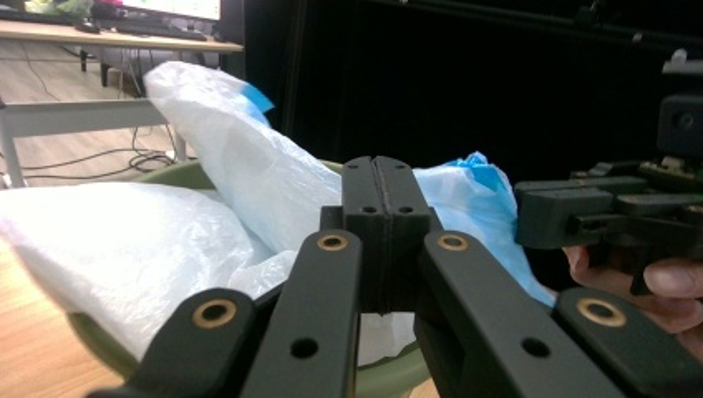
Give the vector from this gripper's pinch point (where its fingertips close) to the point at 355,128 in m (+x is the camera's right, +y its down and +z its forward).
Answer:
(0.014, -0.304, 1.469)

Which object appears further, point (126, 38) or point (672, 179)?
point (126, 38)

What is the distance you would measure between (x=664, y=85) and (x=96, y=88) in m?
3.77

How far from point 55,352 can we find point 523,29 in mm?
1231

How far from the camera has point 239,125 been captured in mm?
177

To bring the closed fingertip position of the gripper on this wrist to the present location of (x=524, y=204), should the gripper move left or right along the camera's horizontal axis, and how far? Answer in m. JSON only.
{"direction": "right", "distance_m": 0.068}

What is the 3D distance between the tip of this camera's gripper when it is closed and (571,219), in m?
0.10

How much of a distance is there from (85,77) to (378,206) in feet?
14.01

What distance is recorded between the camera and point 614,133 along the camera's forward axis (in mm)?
966

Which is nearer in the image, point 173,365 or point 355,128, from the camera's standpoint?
point 173,365

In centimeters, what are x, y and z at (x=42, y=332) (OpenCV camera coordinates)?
(-29.2, 12.6, 33.8)

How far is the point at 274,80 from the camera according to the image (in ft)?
5.72

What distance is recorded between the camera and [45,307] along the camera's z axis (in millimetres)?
362

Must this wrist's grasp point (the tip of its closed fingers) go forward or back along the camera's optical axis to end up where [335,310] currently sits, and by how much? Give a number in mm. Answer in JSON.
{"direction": "back", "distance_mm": 51}

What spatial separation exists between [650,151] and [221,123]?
1.13m

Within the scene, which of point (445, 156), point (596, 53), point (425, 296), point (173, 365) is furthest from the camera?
point (445, 156)

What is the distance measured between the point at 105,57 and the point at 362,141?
2.97 metres

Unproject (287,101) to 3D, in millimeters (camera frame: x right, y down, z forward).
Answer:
(-297, -452, 1677)

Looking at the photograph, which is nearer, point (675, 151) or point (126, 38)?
point (675, 151)

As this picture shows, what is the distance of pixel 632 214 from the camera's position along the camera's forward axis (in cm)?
15.1

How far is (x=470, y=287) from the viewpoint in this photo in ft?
0.20

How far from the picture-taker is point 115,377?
312 millimetres

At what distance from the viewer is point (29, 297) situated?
37.0cm

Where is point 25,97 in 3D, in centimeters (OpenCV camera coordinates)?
(-237.3, -74.3, 260.3)

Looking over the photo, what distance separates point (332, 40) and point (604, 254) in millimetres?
1524

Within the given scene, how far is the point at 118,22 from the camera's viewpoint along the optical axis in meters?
1.51

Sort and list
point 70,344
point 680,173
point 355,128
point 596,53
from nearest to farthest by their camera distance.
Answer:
point 680,173 → point 70,344 → point 596,53 → point 355,128
